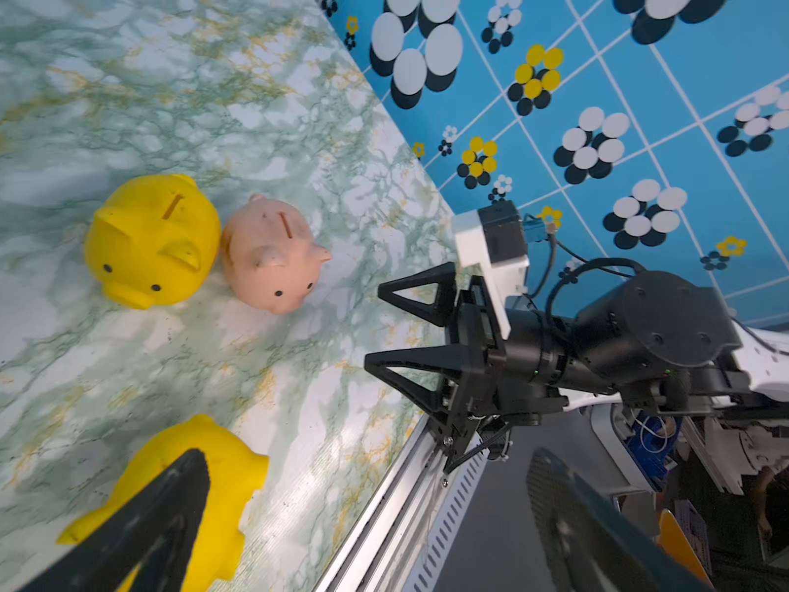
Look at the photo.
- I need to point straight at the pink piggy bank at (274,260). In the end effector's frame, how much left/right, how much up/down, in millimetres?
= 81 left; 37 down
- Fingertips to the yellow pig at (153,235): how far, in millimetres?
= 256
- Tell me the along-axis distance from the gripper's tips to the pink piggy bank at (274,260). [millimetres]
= 223
